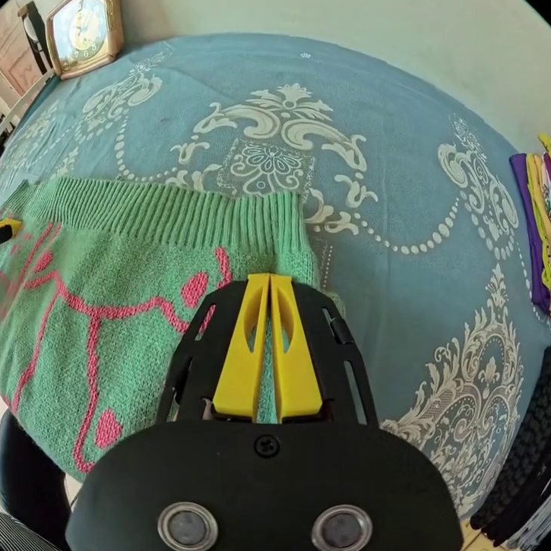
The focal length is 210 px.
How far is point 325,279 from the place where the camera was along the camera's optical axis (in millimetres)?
193

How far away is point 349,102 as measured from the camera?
0.249 m

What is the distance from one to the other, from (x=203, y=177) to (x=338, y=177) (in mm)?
151

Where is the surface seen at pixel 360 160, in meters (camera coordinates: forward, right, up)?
(0.227, 0.104, 0.139)

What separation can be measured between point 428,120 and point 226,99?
1.109ft

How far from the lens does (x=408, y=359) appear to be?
17.9 cm

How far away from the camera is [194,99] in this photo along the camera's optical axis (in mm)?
242

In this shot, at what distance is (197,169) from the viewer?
0.217 metres

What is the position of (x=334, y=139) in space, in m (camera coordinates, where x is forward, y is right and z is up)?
(0.232, 0.075, 0.171)

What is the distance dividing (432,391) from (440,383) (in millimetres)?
14

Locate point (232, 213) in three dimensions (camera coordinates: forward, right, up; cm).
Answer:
(18.6, -3.9, 5.7)

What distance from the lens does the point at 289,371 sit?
2.74 inches

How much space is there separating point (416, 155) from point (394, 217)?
0.420 ft

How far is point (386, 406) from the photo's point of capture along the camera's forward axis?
0.168 m

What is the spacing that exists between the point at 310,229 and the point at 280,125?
151 millimetres

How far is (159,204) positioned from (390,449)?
0.229 metres

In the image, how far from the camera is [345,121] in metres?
0.240

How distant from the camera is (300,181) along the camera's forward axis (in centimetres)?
21.8
